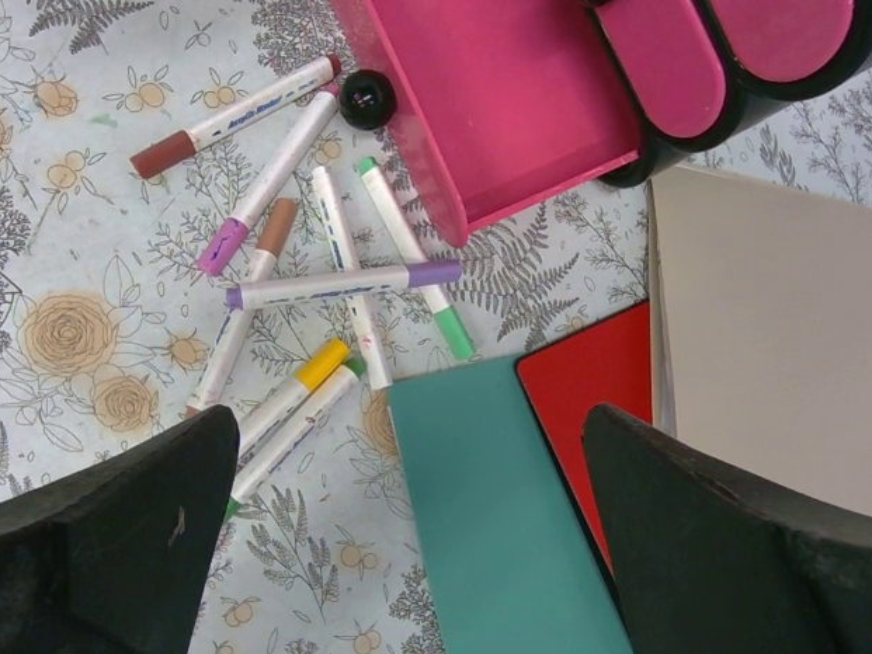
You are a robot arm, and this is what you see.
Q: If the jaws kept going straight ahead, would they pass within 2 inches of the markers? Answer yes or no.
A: No
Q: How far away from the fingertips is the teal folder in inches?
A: Around 8.5 inches
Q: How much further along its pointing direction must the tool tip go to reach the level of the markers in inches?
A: Around 5.2 inches
